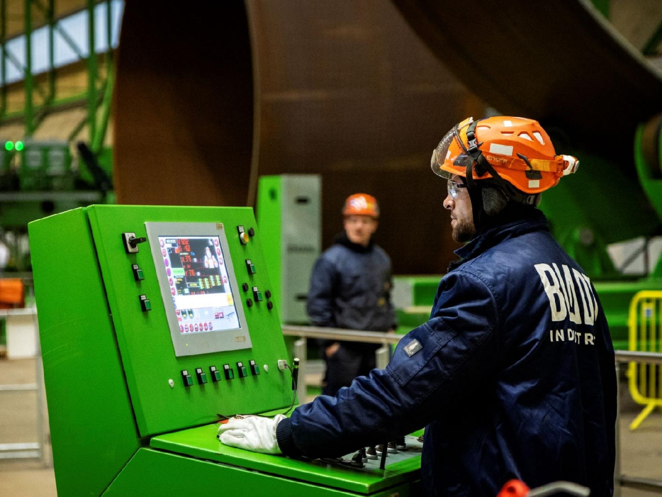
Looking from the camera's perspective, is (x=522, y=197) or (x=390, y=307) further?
(x=390, y=307)

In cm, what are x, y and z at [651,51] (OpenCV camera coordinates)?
(603, -372, 1524)

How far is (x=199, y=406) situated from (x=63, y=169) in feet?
75.4

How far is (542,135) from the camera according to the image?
6.87 feet

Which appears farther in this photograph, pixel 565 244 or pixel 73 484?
pixel 565 244

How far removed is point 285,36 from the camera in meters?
8.56

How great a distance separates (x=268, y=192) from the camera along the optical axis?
7.66 meters

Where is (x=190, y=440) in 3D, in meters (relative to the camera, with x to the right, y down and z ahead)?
(-0.39, 0.53, 2.21)

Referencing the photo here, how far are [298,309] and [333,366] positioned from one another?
192 cm

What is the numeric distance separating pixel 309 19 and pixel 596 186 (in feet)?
11.4

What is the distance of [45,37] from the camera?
99.6ft

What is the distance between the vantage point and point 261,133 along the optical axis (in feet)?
28.2

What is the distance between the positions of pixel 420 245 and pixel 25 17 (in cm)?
2096

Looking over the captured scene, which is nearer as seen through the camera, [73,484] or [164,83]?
[73,484]

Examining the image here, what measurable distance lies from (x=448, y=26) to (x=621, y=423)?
3.93 metres

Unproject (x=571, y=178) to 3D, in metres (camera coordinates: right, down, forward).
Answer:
(2.49, -0.72, 8.38)

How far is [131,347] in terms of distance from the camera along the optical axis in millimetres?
2252

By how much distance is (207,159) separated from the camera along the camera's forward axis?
368 inches

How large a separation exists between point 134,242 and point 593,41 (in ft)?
18.9

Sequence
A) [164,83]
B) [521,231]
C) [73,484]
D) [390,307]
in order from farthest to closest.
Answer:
[164,83], [390,307], [73,484], [521,231]

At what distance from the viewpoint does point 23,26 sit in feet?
104

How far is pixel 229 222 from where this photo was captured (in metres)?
2.74

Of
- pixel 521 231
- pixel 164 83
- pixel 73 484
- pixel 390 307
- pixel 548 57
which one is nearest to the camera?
pixel 521 231
